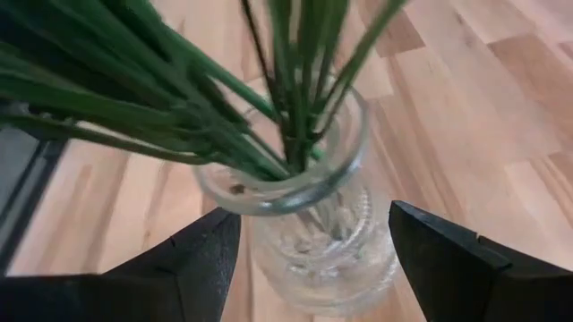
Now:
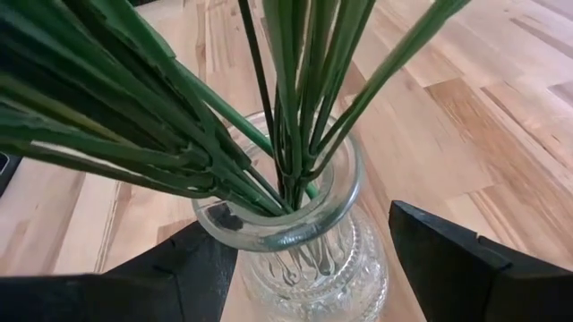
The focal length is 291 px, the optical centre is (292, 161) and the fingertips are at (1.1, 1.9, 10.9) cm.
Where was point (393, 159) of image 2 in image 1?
[445, 121]
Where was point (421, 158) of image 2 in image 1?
[477, 121]
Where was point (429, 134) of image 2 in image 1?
[488, 95]
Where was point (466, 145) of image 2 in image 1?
[531, 107]
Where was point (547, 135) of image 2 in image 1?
out of view
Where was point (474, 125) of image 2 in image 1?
[544, 85]
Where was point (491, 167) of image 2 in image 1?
[561, 132]
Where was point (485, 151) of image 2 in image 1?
[555, 114]
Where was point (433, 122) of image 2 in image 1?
[495, 81]
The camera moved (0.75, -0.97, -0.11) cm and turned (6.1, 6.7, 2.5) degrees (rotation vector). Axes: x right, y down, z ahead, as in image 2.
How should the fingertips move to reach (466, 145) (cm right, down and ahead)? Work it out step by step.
Match in image 1: (531, 107)
Lens distortion: small
Without the rotation = (531, 107) rotated by (-6.1, -6.7, -2.5) degrees = (474, 133)
Disparity in y = 133 - 145 = -12 px
Pixels from centre = 133 - 161 = -28 px
Depth = (focal length × move down - pixels from centre × move ahead) / disparity = (291 × (-0.97) - (-28) × (-0.11)) / (-12) = (-282.27 - 3.08) / (-12) = -285.35 / (-12) = 23.8 cm
Right of the camera ≈ 14.4 cm
Down from the camera ≈ -1.3 cm
From the fingertips = (right, down, depth) - fingertips = (14.4, -1.3, 23.8) - (1.1, 1.9, 10.9) = (13.3, -3.2, 12.9) cm
Between the fingers? no
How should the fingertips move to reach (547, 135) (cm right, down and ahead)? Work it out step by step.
Match in image 1: out of view, so can't triangulate
Estimated depth ≈ 22.2 cm
Right of the camera ≈ 19.8 cm
Down from the camera ≈ -2.0 cm
From the fingertips = (right, down, depth) - fingertips = (19.8, -2.0, 22.2) - (1.1, 1.9, 10.9) = (18.7, -3.9, 11.3) cm
Between the fingers? no
